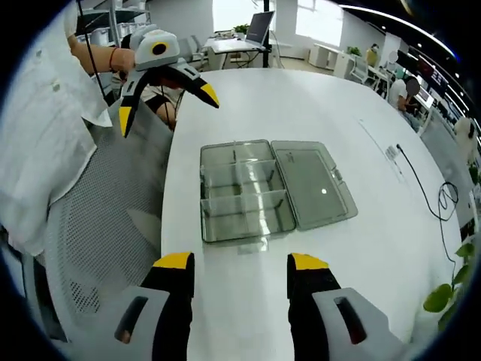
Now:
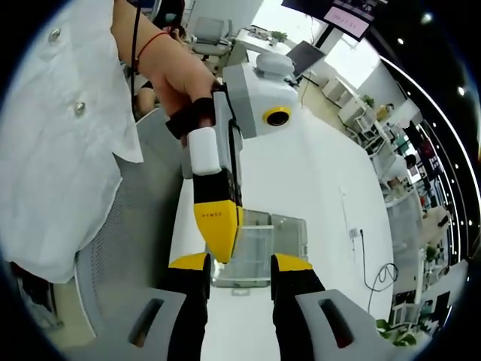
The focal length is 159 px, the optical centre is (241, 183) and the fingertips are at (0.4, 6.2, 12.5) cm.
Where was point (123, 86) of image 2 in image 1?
[89, 78]
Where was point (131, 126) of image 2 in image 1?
[101, 104]
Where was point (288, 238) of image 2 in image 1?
[308, 166]
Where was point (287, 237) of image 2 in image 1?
[305, 165]
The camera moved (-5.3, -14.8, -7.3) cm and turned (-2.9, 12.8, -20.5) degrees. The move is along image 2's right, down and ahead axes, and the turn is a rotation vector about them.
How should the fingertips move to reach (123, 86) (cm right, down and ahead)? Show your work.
Same point in image 1: (89, 78)
Lens distortion: too large to triangulate
Depth by eye: about 13.6 cm
Right of the camera: about -15.5 cm
Down from the camera: about -12.9 cm
Offset = (right, down, depth) - fingertips = (-15.5, -12.9, 13.6) - (0.4, 6.2, 12.5) = (-15.9, -19.1, 1.1) cm
If I closed now, would that point be between the fingertips? no
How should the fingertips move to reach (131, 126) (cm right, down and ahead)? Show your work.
Same point in image 1: (101, 104)
Lens distortion: too large to triangulate
Depth by eye: about 18.9 cm
Right of the camera: about -16.7 cm
Down from the camera: about -8.7 cm
Offset = (right, down, depth) - fingertips = (-16.7, -8.7, 18.9) - (0.4, 6.2, 12.5) = (-17.1, -14.9, 6.4) cm
If I closed now, would that point be between the fingertips? no
